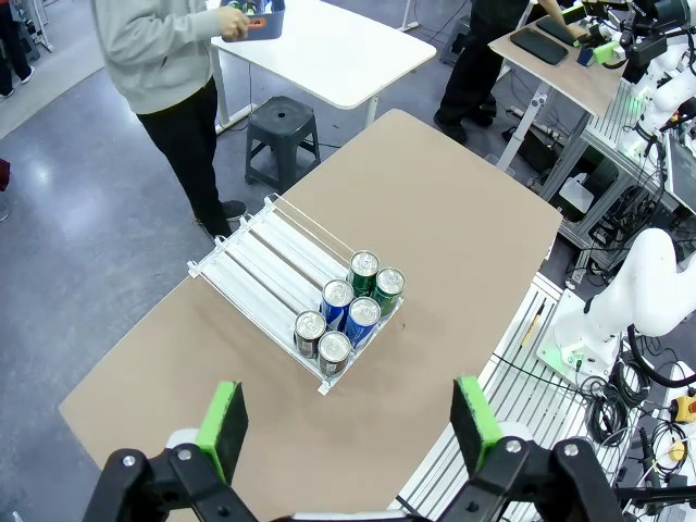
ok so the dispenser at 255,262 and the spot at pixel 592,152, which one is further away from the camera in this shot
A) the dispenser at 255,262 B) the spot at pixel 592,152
B
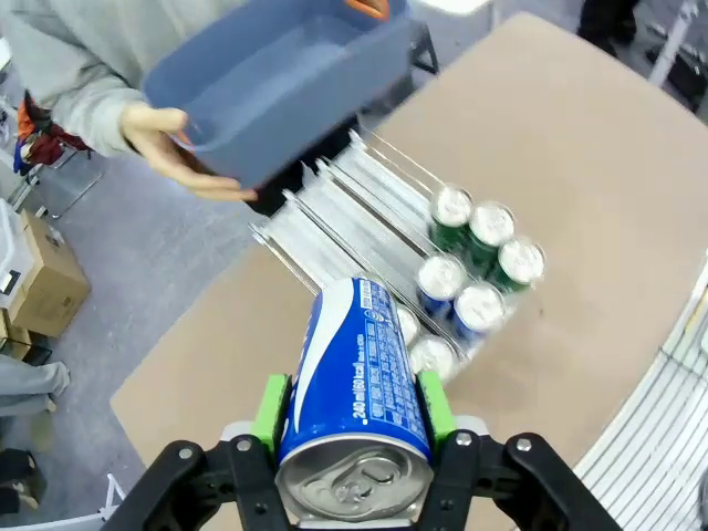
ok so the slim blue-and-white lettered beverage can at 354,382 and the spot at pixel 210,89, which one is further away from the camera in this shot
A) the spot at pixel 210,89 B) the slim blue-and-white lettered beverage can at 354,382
A
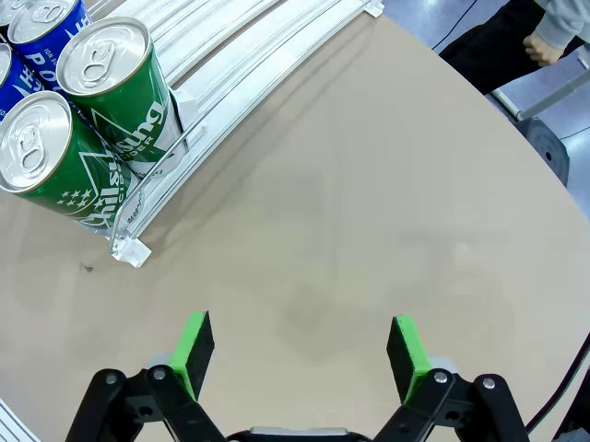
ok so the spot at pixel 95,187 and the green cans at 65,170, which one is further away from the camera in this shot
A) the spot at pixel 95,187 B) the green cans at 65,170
A
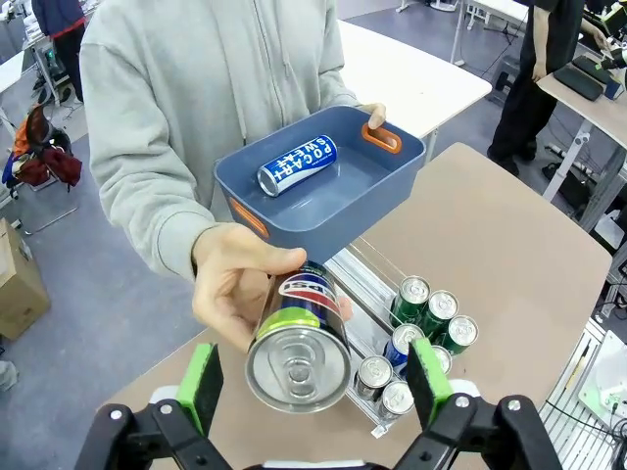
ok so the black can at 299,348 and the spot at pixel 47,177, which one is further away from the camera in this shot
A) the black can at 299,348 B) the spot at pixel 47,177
B
